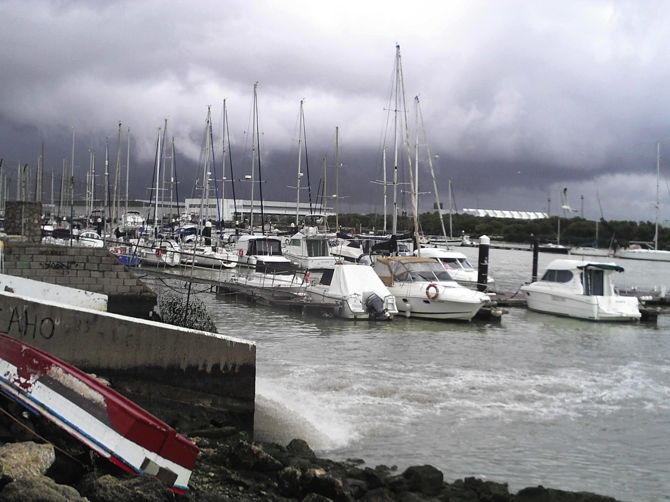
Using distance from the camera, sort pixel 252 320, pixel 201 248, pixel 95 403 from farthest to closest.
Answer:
pixel 201 248, pixel 252 320, pixel 95 403

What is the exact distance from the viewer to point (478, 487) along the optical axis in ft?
26.2

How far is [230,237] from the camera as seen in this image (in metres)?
56.0

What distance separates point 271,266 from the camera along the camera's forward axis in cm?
2850

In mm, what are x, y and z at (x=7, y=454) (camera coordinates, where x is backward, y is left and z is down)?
(-5410, 2929, 1819)

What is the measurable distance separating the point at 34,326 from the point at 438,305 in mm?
18493

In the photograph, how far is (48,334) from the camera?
29.7ft

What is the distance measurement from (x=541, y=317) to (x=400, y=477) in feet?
73.5

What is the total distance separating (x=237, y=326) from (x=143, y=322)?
12255mm

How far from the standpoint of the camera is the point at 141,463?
6150 mm

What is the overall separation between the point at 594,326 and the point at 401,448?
19.3 metres

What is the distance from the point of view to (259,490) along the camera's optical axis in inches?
272

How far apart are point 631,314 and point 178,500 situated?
2622 centimetres

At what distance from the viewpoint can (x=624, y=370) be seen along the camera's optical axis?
1734 centimetres

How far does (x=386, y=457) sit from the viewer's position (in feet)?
30.7

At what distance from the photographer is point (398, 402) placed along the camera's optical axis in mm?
12413

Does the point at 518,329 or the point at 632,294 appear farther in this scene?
the point at 632,294

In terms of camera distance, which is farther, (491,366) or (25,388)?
(491,366)

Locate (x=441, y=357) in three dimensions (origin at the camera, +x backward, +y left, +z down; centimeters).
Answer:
(-1781, -311, 312)

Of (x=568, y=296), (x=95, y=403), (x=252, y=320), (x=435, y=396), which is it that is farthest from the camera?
(x=568, y=296)

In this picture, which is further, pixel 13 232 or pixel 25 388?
pixel 13 232

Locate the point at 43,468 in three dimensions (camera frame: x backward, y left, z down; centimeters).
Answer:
(-553, 267, 199)

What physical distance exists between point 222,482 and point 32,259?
11595mm
